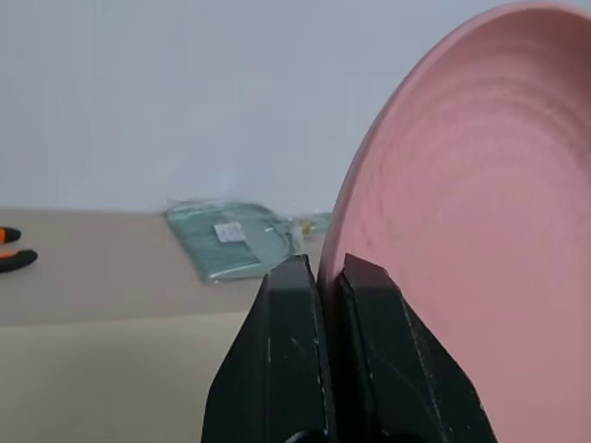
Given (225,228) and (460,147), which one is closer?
(460,147)

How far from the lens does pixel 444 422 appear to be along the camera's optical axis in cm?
6.2

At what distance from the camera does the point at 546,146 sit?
0.557ft

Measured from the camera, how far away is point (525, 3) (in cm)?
13.9

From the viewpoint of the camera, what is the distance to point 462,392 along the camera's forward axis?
66mm

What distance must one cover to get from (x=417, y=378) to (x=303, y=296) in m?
0.02

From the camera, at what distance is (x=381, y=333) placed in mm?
72

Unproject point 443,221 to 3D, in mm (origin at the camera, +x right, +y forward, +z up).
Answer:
(40, 142, 0)

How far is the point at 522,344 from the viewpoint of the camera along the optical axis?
0.16m

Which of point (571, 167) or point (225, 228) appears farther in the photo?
point (225, 228)

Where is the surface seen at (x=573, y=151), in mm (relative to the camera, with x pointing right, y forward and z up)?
(92, 178, 23)

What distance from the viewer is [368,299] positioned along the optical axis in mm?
78

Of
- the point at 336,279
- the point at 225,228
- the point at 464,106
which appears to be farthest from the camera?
the point at 225,228

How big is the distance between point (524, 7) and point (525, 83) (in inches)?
1.00

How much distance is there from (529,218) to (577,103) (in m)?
0.04

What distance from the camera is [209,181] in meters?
0.66

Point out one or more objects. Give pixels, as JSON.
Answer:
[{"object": "clear packet", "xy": [232, 237]}]
